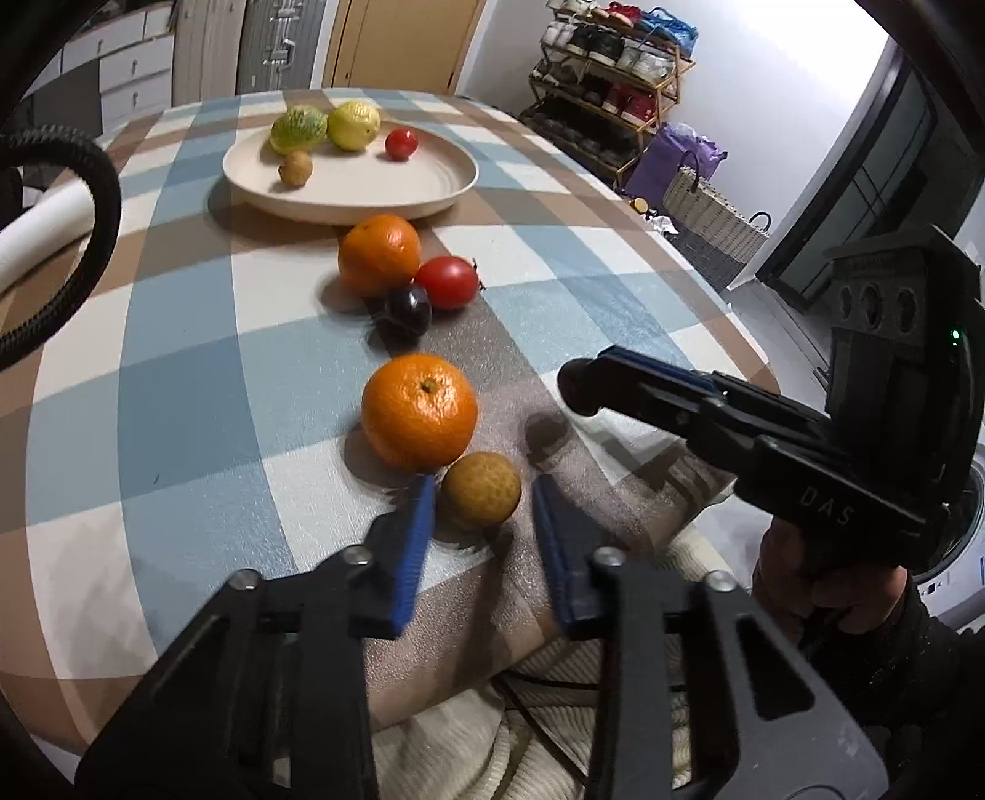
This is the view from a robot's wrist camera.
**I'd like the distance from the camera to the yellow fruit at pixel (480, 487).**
Around 11.6 centimetres.

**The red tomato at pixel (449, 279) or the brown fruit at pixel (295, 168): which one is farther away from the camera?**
The farther one is the brown fruit.

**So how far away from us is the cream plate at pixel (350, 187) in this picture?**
Roughly 24.0 centimetres from the viewpoint.

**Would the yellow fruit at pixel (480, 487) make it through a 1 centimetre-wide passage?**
No.

